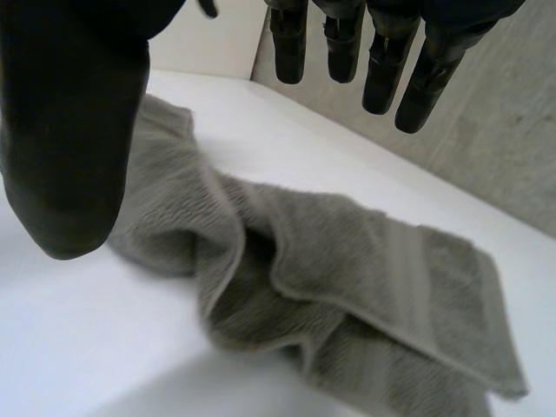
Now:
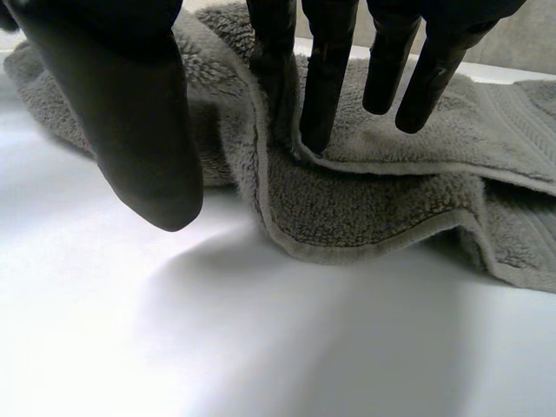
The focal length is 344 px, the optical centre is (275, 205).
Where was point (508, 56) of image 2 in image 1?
[450, 172]
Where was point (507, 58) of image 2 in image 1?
[449, 174]
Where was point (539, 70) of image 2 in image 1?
[470, 192]
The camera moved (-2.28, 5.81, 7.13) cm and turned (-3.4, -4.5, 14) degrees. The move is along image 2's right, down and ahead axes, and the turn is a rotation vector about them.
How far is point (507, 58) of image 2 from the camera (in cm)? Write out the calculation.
Match in image 1: (449, 174)
Lens distortion: small
Without the rotation = (449, 174) rotated by (3.4, 4.5, -14) degrees = (470, 105)
Disparity in y = 105 - 58 = 47 px
Pixels from centre = 105 - 205 = -100 px
Depth = (focal length * move down - pixels from centre * move ahead) / disparity = (344 * 5.81 - (-100) * 7.13) / 47 = (1998.64 - (-713)) / 47 = 2711.64 / 47 = 57.7 cm
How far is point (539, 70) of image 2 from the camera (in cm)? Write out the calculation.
Match in image 1: (470, 192)
Lens distortion: small
Without the rotation = (470, 192) rotated by (3.4, 4.5, -14) degrees = (497, 118)
Disparity in y = 118 - 70 = 48 px
Pixels from centre = 118 - 205 = -87 px
Depth = (focal length * move down - pixels from centre * move ahead) / disparity = (344 * 5.81 - (-87) * 7.13) / 48 = (1998.64 - (-620.31)) / 48 = 2618.95 / 48 = 54.6 cm
